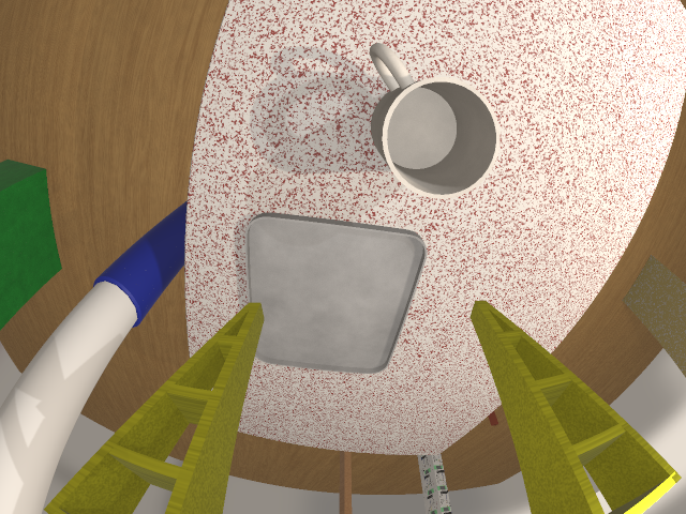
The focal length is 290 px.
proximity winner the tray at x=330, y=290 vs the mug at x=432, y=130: The mug
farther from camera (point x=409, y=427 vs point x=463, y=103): Point x=409, y=427
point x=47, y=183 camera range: 102.6 centimetres
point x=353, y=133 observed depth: 23.3 centimetres
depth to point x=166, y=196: 111.6 centimetres
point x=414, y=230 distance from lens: 28.0 centimetres
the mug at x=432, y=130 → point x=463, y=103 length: 4.7 centimetres
